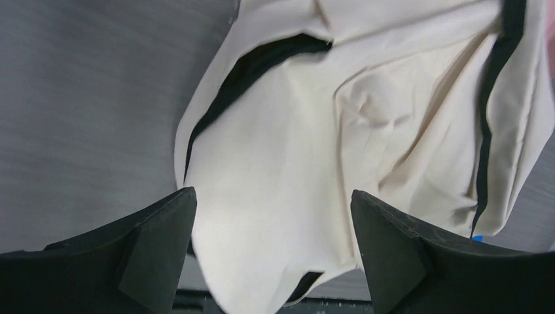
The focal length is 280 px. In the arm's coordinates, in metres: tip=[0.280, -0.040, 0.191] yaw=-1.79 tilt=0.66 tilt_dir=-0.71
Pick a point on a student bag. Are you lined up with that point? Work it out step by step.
Student bag: at (393, 98)
Going straight down, the gripper lands at: (231, 146)
Error right in the picture ≈ 0.148 m
Error up in the picture ≈ 0.037 m
Picture right, in the arm's axes = (cos(yaw), sin(yaw)) = (cos(-1.79), sin(-1.79)) = (-0.217, -0.976)
Picture up, in the arm's axes = (-sin(yaw), cos(yaw)) = (0.976, -0.217)
Move = error right · picture right + error up · picture up = 0.148 · (-0.217, -0.976) + 0.037 · (0.976, -0.217) = (0.004, -0.152) m
Goal = tip + move = (0.280, -0.040) + (0.004, -0.152) = (0.284, -0.192) m
Distance to move = √(0.004² + (-0.152)²) = 0.152 m
Lined up (within 0.02 m)? 0.152 ≥ 0.02, so no
